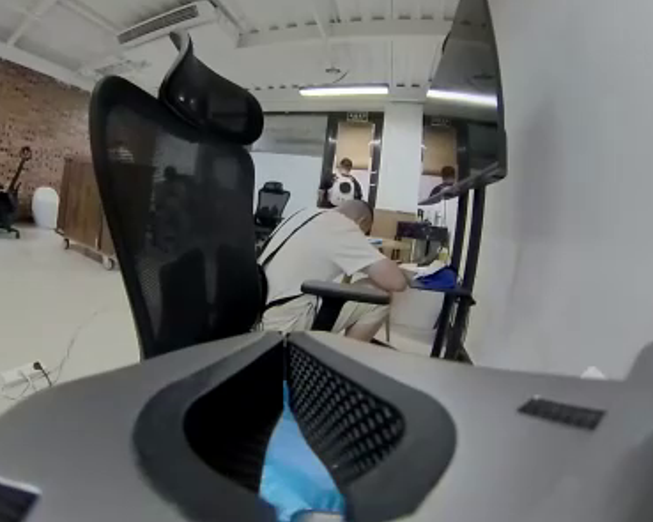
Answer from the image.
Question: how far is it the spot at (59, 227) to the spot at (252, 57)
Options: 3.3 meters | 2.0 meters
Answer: 3.3 meters

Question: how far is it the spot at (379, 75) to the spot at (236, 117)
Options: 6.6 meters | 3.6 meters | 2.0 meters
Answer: 3.6 meters

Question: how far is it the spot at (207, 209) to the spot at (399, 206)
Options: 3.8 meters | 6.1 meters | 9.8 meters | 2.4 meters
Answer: 3.8 meters

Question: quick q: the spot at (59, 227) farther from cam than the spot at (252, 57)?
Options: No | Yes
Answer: No

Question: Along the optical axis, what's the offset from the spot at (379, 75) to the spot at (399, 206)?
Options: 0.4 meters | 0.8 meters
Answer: 0.8 meters

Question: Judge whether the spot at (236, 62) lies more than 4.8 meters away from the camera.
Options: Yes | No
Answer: No

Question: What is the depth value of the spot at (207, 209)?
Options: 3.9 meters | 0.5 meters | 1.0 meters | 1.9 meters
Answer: 0.5 meters

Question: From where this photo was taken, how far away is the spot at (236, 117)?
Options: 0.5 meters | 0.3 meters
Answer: 0.5 meters

